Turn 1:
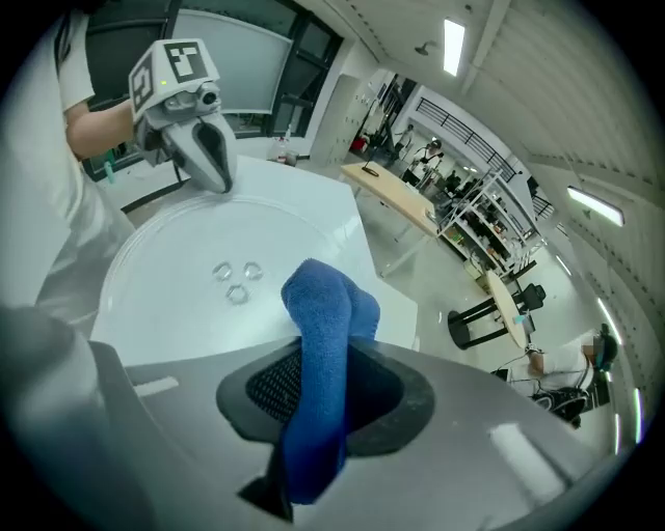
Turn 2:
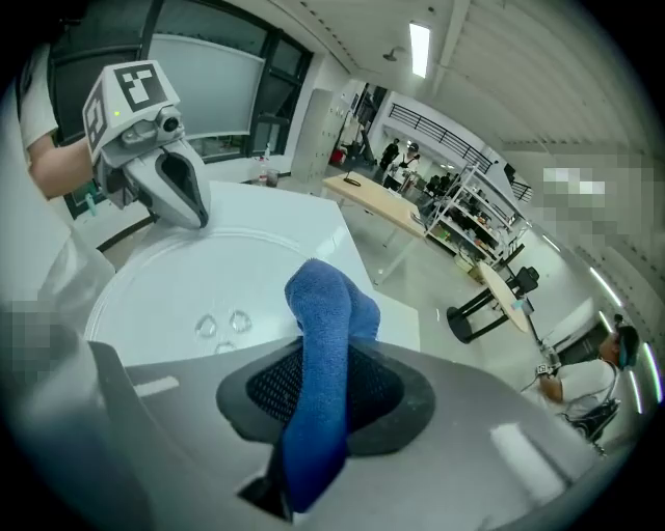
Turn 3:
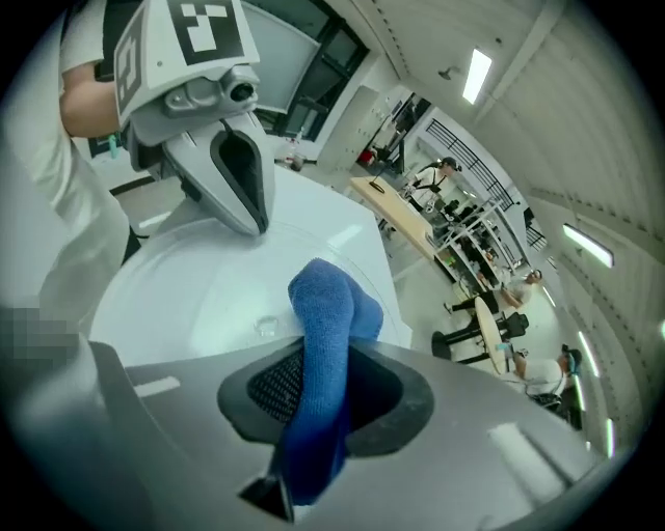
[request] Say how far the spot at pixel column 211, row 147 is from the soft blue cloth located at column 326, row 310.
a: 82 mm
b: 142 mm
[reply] b
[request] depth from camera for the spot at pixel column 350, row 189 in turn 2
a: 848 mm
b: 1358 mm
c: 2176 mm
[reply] b
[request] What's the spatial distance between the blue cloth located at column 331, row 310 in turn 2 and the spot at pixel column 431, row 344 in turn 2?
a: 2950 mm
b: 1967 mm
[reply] b
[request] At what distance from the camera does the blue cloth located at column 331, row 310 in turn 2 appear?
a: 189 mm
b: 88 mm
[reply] b
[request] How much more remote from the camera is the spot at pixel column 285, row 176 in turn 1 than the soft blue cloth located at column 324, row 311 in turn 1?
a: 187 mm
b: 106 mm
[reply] a
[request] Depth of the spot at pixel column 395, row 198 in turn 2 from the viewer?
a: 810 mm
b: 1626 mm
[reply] b
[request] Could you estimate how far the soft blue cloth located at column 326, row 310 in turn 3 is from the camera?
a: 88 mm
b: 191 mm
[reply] a
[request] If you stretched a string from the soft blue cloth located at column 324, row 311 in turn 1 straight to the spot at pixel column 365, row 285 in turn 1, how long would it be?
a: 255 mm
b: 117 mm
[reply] b
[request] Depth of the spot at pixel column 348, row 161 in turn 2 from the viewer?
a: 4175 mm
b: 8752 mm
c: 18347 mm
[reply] a
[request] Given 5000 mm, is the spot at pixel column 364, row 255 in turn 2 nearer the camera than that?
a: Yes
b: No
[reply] a
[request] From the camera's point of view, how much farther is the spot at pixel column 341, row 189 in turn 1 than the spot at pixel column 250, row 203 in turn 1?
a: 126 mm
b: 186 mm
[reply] a
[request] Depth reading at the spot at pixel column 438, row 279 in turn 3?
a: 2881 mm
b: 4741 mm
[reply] a
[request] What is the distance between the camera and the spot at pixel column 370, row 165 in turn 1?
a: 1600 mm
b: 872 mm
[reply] a
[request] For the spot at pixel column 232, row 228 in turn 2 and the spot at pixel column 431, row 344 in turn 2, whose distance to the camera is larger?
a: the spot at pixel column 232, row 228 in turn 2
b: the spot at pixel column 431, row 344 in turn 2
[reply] b
